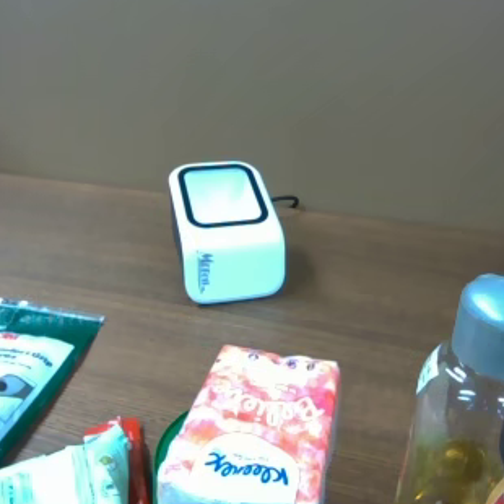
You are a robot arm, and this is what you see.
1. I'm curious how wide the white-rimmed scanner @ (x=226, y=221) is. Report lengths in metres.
Close to 0.091 metres.
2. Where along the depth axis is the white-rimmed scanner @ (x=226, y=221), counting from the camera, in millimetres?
Maybe 455 millimetres.
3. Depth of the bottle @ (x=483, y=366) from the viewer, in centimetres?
About 17.7 centimetres.
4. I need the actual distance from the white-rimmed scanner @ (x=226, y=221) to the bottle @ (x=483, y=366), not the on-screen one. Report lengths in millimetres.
Roughly 299 millimetres in a straight line.
